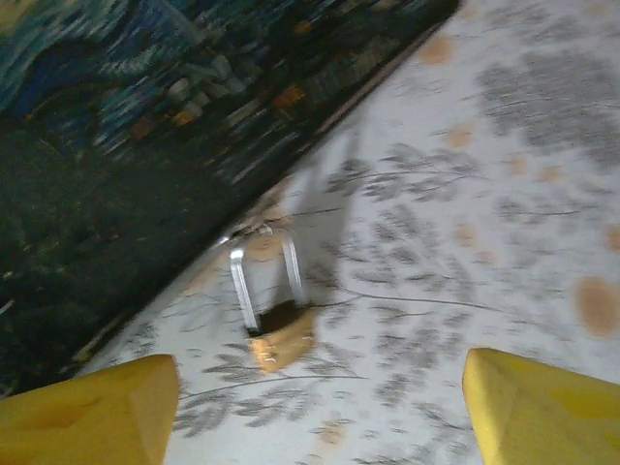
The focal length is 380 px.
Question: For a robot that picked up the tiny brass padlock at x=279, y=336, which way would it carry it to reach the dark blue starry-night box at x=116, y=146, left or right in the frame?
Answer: left

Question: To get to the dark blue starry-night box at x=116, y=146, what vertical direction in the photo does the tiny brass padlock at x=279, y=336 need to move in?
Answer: up

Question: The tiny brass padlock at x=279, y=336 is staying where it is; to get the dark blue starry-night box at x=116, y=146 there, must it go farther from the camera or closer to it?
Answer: farther

